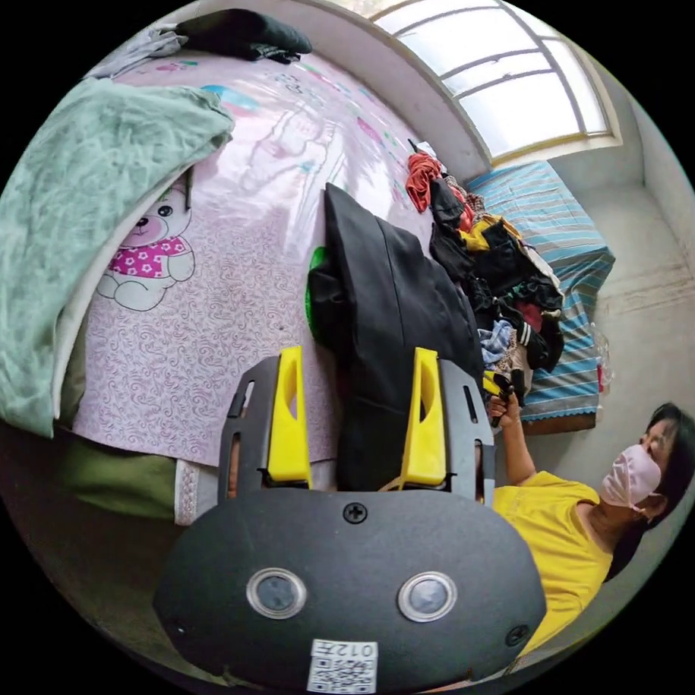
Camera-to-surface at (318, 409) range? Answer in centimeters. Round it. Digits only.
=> 25
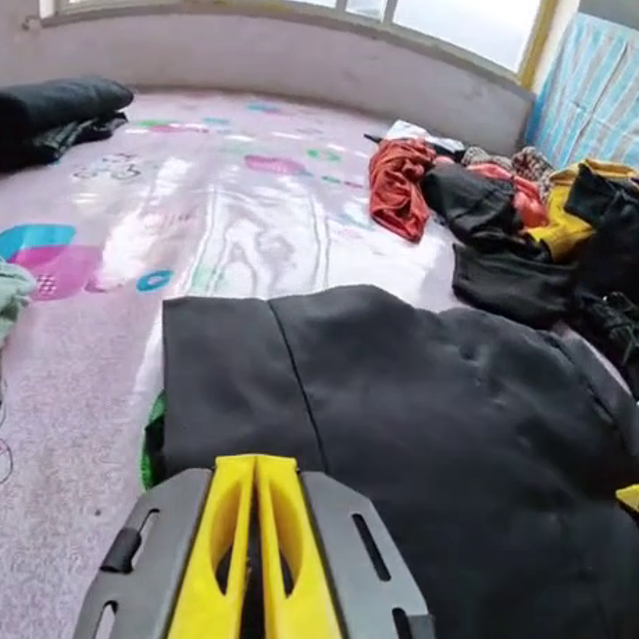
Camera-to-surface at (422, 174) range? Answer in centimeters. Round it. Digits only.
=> 111
